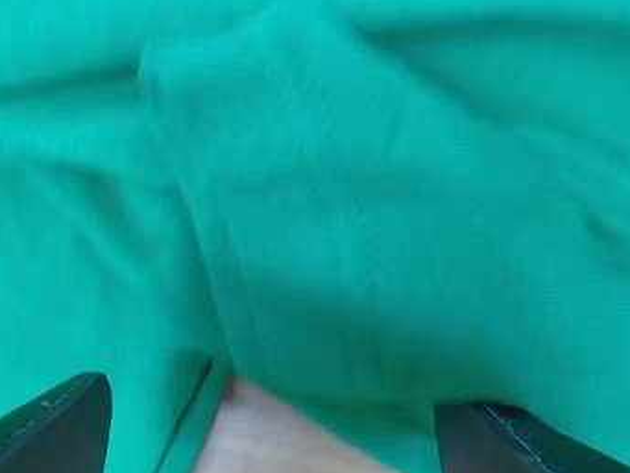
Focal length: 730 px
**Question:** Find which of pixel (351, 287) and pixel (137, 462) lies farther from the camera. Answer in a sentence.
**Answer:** Comparing pixel (137, 462) and pixel (351, 287), the more distant object is pixel (137, 462).

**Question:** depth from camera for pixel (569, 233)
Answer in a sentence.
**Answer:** Seen from the camera, pixel (569, 233) lies at a depth of 15.6cm.

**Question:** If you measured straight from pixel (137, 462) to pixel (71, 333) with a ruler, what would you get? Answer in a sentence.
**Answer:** The distance separating pixel (137, 462) and pixel (71, 333) is roughly 3.7cm.

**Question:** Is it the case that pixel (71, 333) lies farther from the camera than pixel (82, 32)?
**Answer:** Yes.

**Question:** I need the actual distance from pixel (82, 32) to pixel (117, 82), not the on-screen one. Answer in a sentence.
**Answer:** Taking depth into account, pixel (82, 32) and pixel (117, 82) are 1.2cm apart.

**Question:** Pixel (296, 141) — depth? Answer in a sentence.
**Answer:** From where the picture was taken, pixel (296, 141) is about 14.5cm away.

